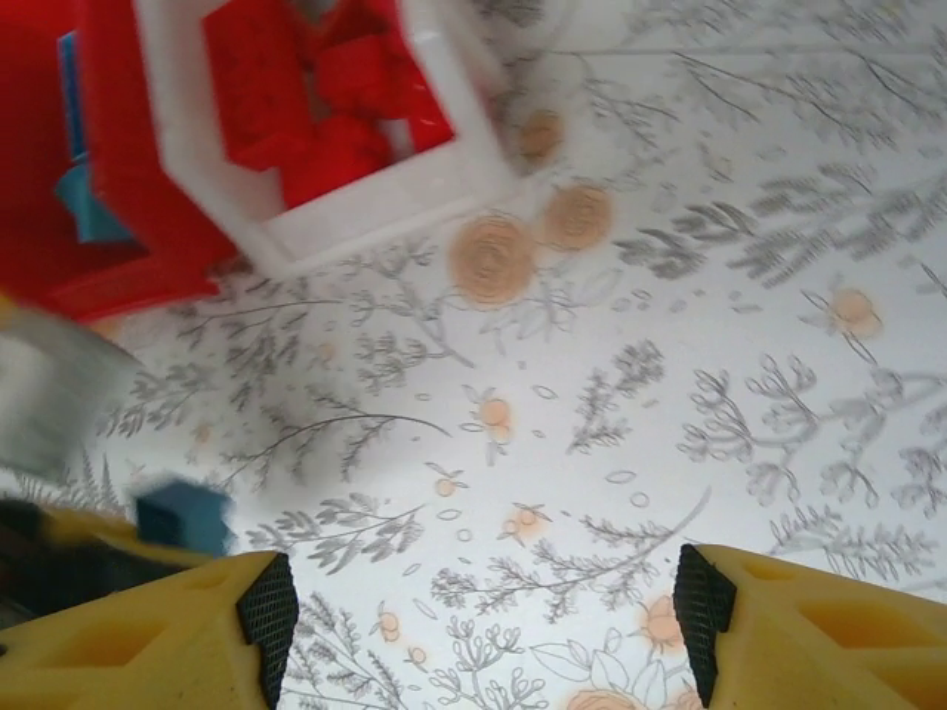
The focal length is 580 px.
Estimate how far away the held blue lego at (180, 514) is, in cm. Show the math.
Real size ~ 3.2 cm
Opposite edges: (137, 504), (226, 525)
Size in pixels = sqrt((226 - 137)**2 + (525 - 504)**2) = 91 px
Depth = focal length * real size / size in pixels = 580 * 3.2 / 91 = 20.4 cm
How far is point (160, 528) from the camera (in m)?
0.21
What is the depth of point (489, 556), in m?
0.25
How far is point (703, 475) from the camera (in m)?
0.22
